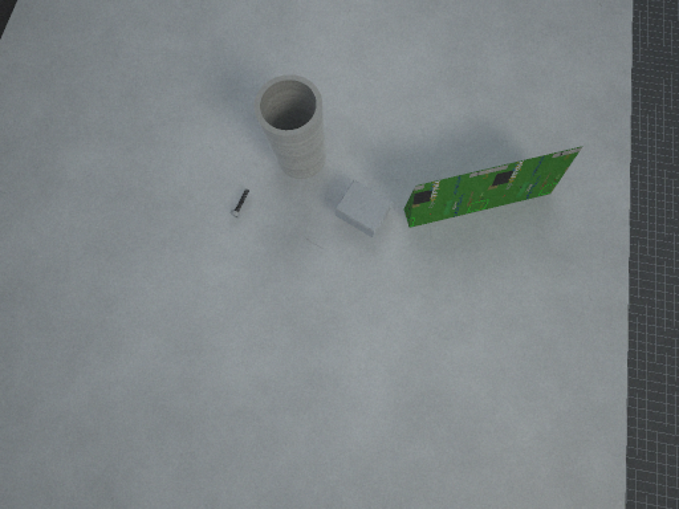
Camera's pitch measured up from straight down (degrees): 12
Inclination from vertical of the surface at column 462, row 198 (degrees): 19
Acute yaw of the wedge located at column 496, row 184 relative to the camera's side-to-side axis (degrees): 14
